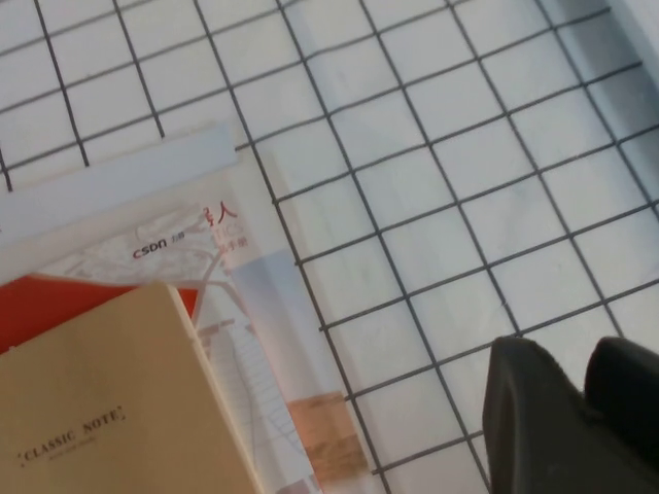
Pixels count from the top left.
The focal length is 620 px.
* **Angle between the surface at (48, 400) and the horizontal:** 6 deg
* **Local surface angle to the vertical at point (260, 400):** 88 deg
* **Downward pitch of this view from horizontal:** 75 deg
